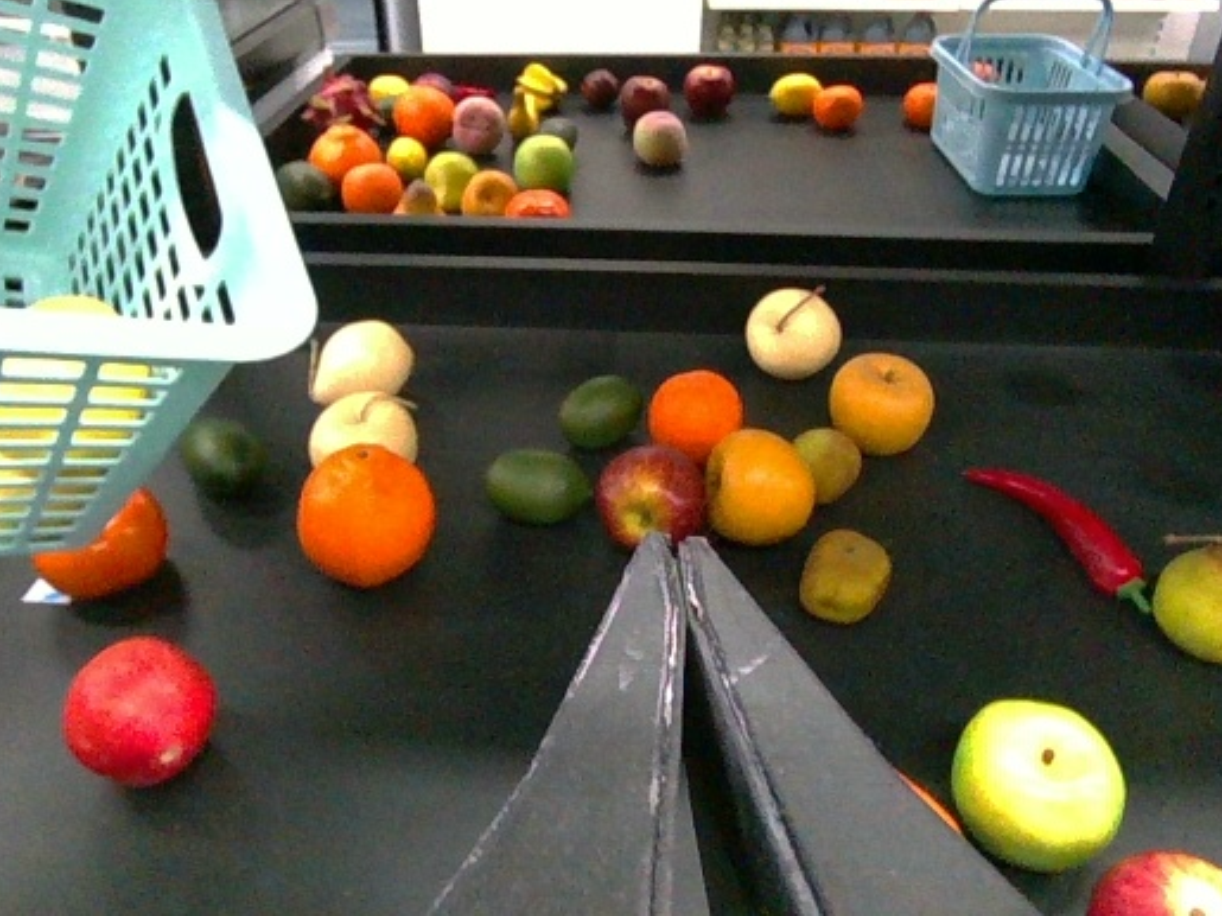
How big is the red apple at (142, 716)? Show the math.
Physical size ≈ 8.1 cm
Edges: (87, 662), (188, 762)
Size in the image = √((188 − 87)² + (762 − 662)²) = 142 px
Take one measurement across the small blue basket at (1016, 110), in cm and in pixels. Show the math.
Physical size ≈ 27.0 cm
Edges: (938, 93), (1133, 93)
Size in the image = 1133 − 938 = 195 px
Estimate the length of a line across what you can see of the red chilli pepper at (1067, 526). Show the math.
Physical size ≈ 14.1 cm
Edges: (1001, 470), (1142, 589)
Size in the image = √((1142 − 1001)² + (589 − 470)²) = 185 px
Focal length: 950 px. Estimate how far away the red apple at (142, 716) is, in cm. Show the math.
Distance = focal length × physical size / size in the image = 950 × 8.1 / 142 = 54.2 cm
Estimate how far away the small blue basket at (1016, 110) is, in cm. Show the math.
Distance = focal length × physical size / size in the image = 950 × 27.0 / 195 = 131.5 cm
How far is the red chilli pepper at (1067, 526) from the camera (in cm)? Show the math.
Distance = focal length × physical size / size in the image = 950 × 14.1 / 185 = 72.4 cm
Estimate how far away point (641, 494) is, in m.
0.678
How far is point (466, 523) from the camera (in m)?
0.736
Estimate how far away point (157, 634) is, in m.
0.642
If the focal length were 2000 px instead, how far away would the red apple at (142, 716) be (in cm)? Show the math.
Distance = focal length × physical size / size in the image = 2000 × 8.1 / 142 = 114.1 cm
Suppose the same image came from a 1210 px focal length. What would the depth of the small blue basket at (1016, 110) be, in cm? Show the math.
Distance = focal length × physical size / size in the image = 1210 × 27.0 / 195 = 167.5 cm
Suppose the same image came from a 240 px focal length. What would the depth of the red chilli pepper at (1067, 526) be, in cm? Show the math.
Distance = focal length × physical size / size in the image = 240 × 14.1 / 185 = 18.3 cm
